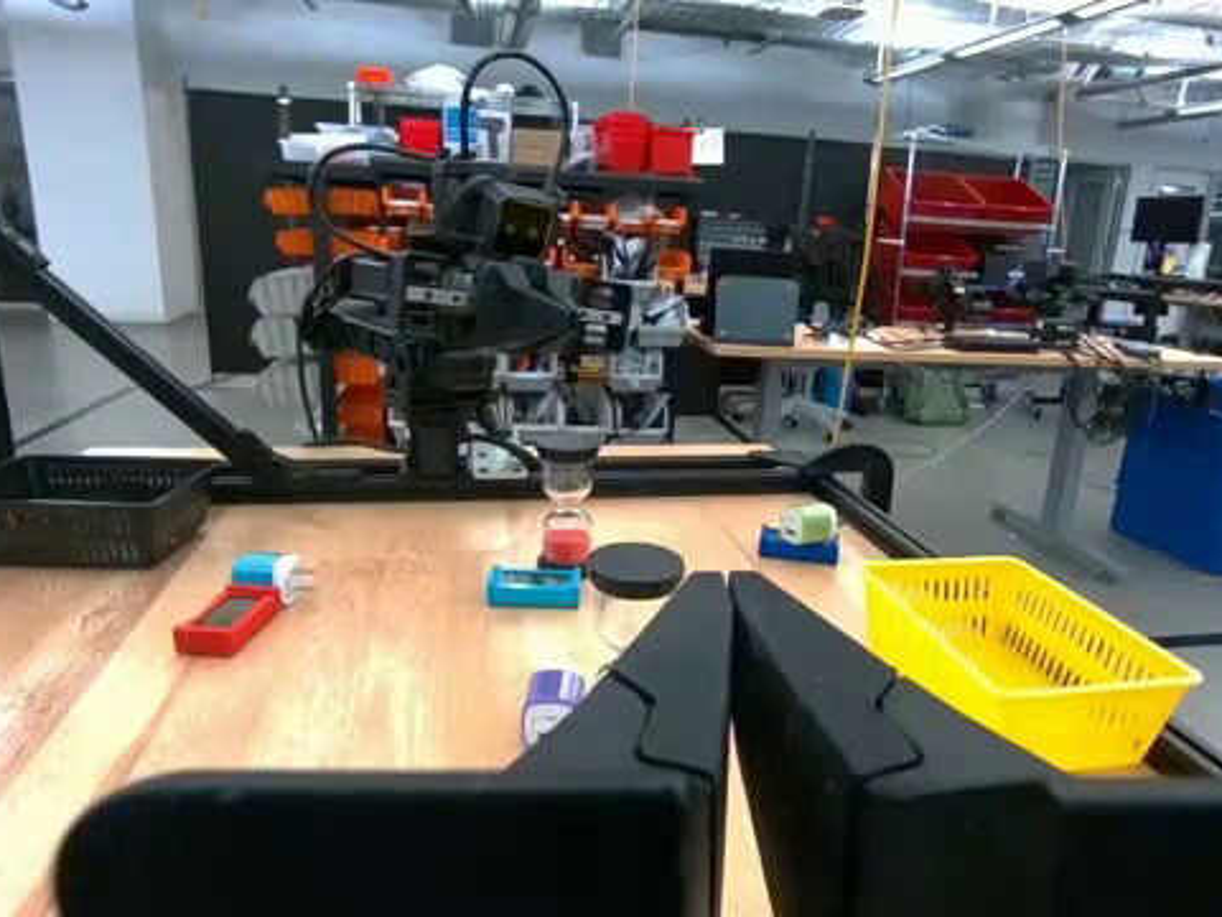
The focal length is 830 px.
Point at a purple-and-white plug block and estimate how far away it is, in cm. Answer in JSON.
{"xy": [556, 689], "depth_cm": 40.8}
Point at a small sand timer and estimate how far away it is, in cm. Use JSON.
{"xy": [568, 449], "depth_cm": 59.3}
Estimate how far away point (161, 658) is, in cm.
47.0
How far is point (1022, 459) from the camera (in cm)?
386.5
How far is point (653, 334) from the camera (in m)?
2.24
